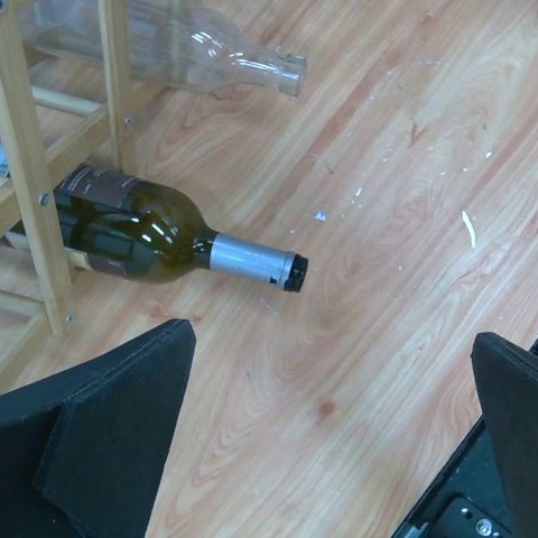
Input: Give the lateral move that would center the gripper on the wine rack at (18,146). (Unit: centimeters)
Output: left 16.4
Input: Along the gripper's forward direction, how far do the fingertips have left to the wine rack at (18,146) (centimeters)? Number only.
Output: 12.4
